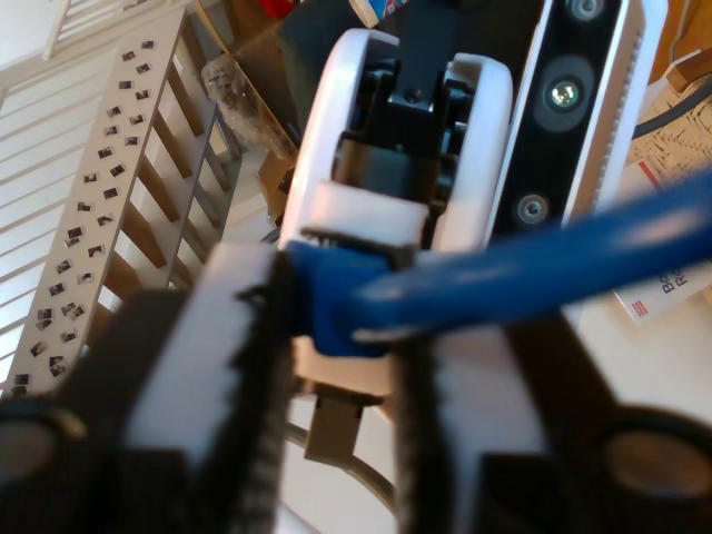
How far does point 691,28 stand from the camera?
1.760m

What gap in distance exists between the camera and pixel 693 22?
174.5cm

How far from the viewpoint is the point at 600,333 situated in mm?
1405

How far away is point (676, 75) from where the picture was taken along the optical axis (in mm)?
1254

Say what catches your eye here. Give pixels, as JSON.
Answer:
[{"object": "cable", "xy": [534, 267]}]

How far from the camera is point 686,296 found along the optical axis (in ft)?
4.501

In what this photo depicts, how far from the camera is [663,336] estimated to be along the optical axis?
142.8cm

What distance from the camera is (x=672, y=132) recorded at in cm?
135.0

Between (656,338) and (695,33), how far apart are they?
33.60 inches

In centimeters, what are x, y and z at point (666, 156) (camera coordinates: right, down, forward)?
(61.8, -22.1, 139.2)

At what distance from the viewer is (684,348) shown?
56.12 inches

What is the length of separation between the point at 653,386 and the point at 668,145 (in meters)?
0.489

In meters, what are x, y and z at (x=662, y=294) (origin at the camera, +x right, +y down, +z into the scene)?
(0.596, 0.059, 1.364)
